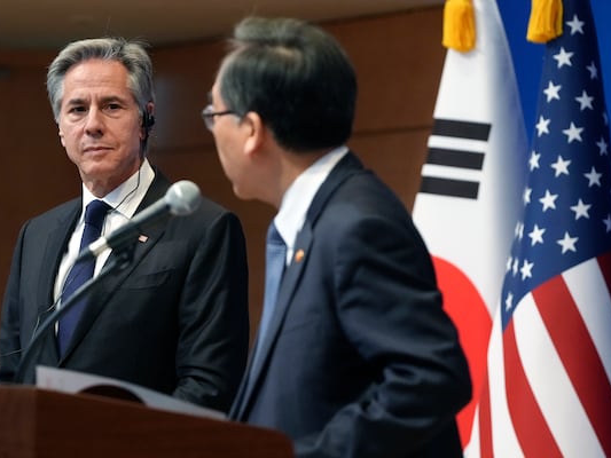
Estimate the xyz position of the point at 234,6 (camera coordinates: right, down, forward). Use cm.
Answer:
(-40, -126, 1587)

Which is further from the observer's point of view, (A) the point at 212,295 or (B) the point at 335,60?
(A) the point at 212,295

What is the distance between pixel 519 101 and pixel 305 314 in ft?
15.2

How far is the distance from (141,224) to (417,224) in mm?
3925

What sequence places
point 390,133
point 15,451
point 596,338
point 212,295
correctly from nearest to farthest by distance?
point 15,451 → point 212,295 → point 596,338 → point 390,133

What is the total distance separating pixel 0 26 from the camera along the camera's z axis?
56.3 ft

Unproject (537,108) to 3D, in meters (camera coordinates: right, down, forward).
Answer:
(0.71, -0.37, 8.60)

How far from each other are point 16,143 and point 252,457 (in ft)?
47.9

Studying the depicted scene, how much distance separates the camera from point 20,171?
1843 centimetres

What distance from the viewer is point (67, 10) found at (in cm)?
1628

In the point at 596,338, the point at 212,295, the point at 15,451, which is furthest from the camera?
the point at 596,338

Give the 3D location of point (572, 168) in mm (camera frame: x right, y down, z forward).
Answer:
(759, -171, 7955)

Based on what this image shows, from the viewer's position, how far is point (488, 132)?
28.0 feet

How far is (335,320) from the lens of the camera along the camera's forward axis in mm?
4328

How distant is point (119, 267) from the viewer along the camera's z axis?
4878 mm

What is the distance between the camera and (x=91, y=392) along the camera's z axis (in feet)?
14.4

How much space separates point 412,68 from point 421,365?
37.1ft

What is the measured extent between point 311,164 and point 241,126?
0.44 feet

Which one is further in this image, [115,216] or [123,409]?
[115,216]

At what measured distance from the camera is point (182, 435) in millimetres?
3990

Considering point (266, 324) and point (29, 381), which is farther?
point (29, 381)

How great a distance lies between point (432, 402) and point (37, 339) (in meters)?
0.88

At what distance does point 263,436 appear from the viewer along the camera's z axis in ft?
13.1
